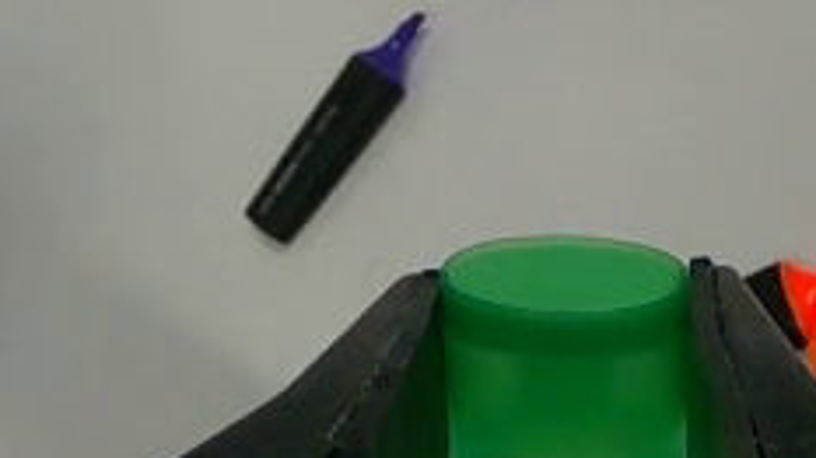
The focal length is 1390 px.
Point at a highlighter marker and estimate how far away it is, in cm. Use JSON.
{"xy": [358, 103], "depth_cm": 50.8}
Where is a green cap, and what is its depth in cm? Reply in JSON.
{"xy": [562, 330], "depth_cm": 13.2}
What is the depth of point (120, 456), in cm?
50.4
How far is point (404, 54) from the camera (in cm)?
52.0
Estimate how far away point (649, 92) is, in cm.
47.0
